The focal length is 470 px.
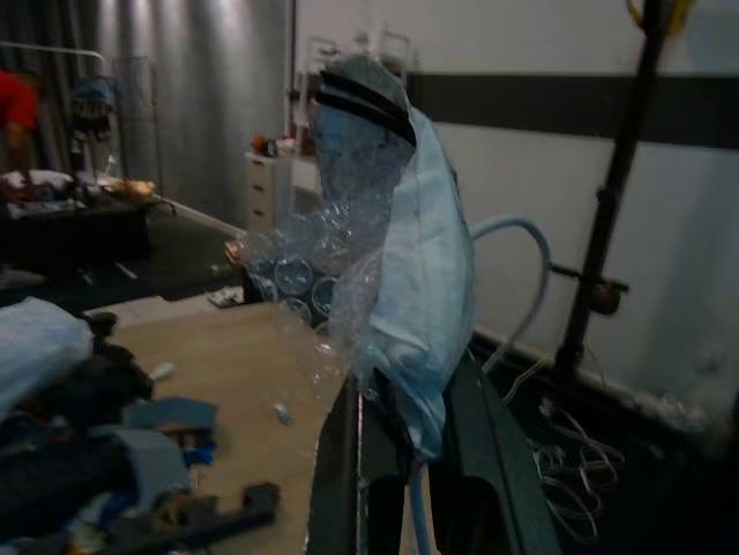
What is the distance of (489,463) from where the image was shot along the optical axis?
0.07 meters

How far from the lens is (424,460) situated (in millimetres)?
72

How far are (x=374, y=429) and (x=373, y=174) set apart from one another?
0.07m

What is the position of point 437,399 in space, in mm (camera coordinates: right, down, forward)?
(11, 19, 73)

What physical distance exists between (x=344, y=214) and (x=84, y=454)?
17.67 inches

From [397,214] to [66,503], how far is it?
0.46 m

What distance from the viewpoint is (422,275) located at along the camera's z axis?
7.8 centimetres

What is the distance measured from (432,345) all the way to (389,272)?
0.01m

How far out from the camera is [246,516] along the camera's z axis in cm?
40.3

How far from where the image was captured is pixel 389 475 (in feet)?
0.22

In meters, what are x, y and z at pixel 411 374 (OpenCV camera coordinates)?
(0.007, 0.015, 0.072)

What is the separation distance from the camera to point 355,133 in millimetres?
122

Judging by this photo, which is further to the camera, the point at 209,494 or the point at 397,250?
the point at 209,494

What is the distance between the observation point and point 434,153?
91 millimetres

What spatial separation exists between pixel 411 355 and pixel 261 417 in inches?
21.36

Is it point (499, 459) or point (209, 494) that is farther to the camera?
point (209, 494)

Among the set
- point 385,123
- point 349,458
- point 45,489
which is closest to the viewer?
point 349,458

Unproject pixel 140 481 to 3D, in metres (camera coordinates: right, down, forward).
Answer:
(-0.206, 0.188, 0.425)

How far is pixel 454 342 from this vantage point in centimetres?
7.4

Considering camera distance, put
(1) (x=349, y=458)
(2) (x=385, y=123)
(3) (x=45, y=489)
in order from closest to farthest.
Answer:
(1) (x=349, y=458)
(2) (x=385, y=123)
(3) (x=45, y=489)

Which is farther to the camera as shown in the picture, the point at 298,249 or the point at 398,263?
the point at 298,249

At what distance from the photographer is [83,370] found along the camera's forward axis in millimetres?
500

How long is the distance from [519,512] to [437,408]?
0.02 metres
